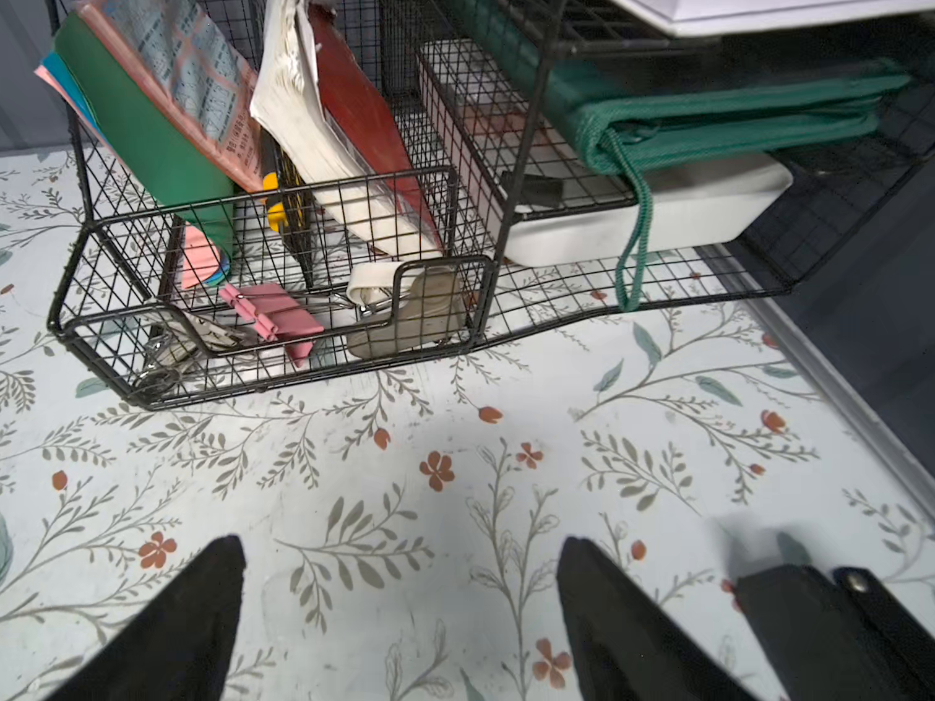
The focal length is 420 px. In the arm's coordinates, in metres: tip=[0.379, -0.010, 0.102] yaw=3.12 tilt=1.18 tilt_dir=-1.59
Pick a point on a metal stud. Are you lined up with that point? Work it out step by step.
Metal stud: at (857, 585)
Where the gripper would land if lowered vertically: (408, 624)
Offset right in the image ≈ 0.166 m
Offset up in the image ≈ 0.010 m
Image right, in the arm's axes = (cos(yaw), sin(yaw)) = (cos(3.12), sin(3.12)) = (-1.000, 0.022)
Image up, in the arm's axes = (-sin(yaw), cos(yaw)) = (-0.022, -1.000)
Move = offset right · image right + offset up · image up = 0.166 · (-1.000, 0.022) + 0.010 · (-0.022, -1.000) = (-0.166, -0.006) m
Target = tip + move = (0.379, -0.010) + (-0.166, -0.006) = (0.213, -0.016) m
Length of the move = √((-0.166)² + (-0.006)²) = 0.166 m
Lined up (within 0.02 m)? 0.166 ≥ 0.02, so no
